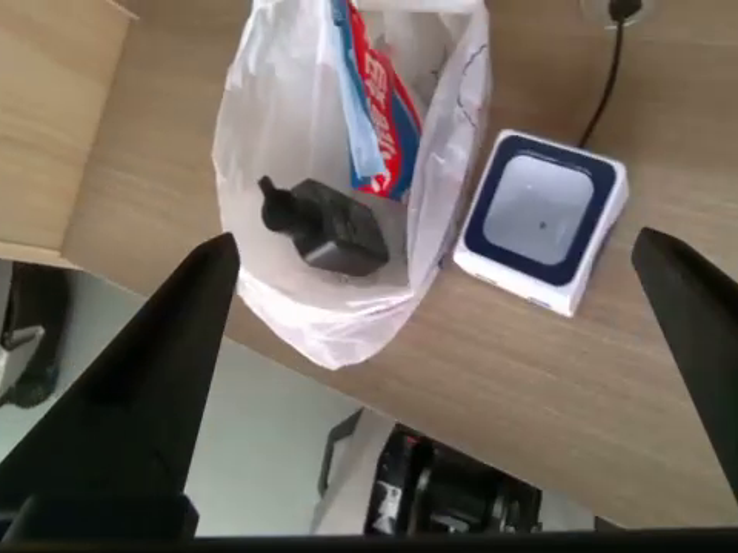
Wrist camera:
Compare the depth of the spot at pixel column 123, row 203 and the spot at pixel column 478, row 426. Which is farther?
the spot at pixel column 123, row 203
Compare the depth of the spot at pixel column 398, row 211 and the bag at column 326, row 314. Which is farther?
the spot at pixel column 398, row 211
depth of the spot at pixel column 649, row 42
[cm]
about 38.2 centimetres
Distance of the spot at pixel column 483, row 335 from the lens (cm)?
about 40.8 centimetres
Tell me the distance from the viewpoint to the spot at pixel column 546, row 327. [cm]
about 38.6 centimetres
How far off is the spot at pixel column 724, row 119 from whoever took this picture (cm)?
about 35.1 centimetres
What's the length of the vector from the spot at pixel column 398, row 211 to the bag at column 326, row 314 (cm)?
about 12.2 centimetres
